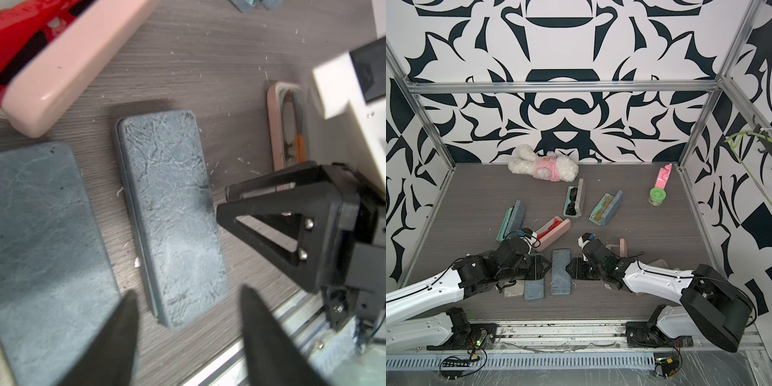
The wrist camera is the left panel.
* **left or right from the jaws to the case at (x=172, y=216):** left
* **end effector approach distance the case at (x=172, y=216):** 84 mm
